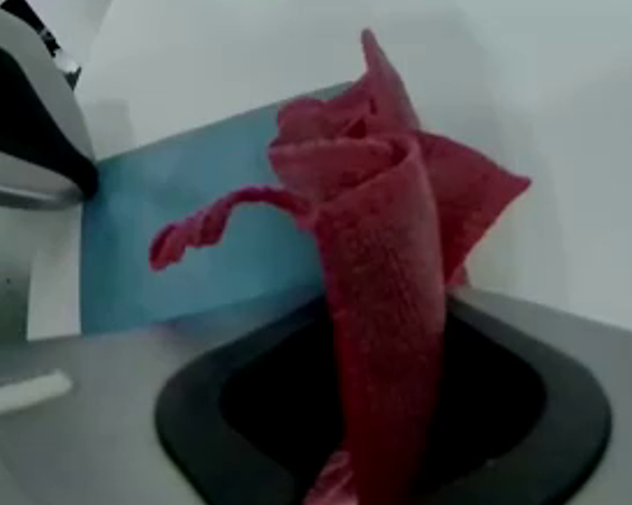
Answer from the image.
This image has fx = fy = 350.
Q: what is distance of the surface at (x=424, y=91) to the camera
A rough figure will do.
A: Roughly 15 cm.
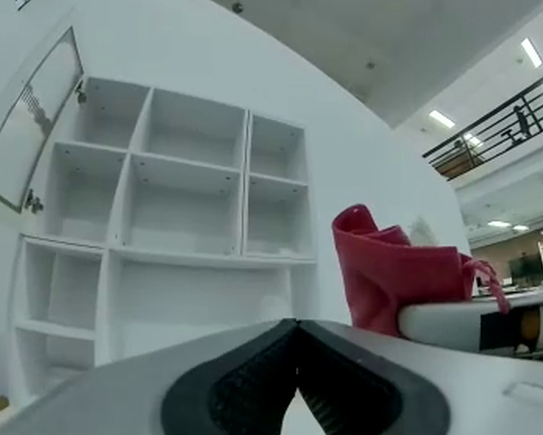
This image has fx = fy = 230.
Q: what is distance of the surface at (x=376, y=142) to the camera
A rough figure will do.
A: Roughly 166 cm.
